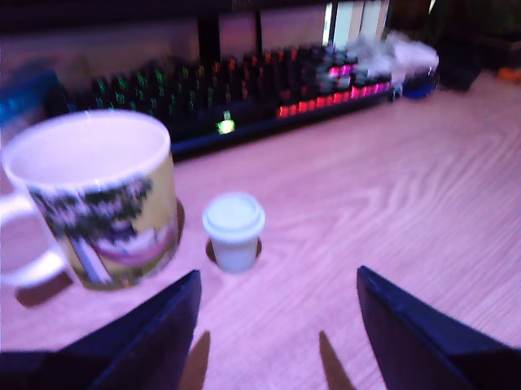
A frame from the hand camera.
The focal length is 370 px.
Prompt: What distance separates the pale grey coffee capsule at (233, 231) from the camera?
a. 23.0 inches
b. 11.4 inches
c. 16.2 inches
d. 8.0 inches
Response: d. 8.0 inches

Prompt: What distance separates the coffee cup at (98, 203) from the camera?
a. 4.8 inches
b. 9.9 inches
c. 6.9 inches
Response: c. 6.9 inches

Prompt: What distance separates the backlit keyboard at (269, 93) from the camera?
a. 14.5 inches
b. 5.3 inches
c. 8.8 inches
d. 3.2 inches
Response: a. 14.5 inches

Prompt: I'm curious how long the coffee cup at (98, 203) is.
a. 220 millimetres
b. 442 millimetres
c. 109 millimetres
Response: c. 109 millimetres

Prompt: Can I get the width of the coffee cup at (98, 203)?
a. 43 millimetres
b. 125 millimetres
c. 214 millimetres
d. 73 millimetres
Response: d. 73 millimetres

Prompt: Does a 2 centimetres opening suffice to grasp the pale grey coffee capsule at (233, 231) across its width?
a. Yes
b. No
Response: b. No

